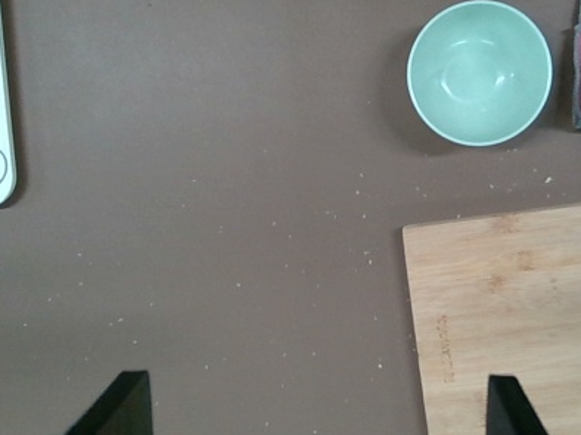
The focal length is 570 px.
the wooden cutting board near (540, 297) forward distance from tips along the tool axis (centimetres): 36
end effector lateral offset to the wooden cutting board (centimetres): right: 18
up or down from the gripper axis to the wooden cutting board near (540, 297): down
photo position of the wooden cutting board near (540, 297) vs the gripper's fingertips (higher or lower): higher
